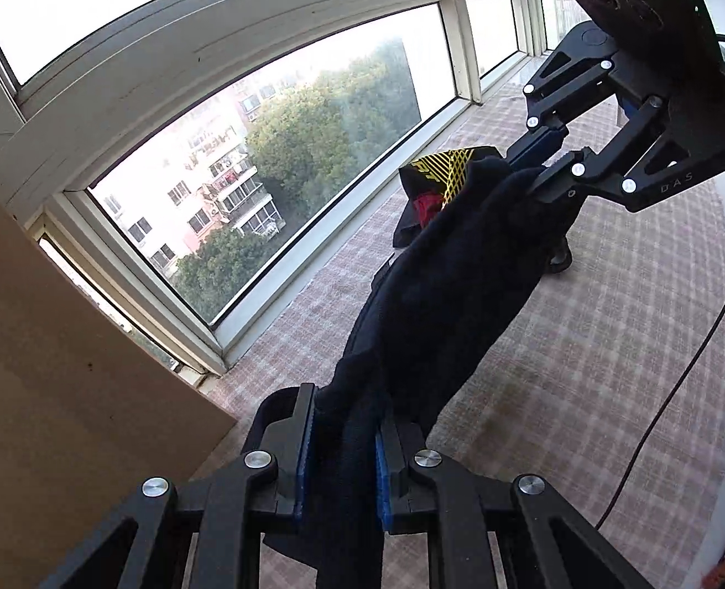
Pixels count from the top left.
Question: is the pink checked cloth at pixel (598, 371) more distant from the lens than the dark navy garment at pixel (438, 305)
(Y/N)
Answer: Y

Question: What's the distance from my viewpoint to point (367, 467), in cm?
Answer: The camera is 9.7 cm from point (367, 467).

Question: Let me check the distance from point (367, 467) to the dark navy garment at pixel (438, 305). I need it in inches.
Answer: It comes to 2.6 in.

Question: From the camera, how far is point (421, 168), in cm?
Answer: Around 46.8 cm.

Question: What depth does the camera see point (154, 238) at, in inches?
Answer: About 14.6 in from the camera.

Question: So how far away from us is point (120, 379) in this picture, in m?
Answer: Looks like 0.270 m.

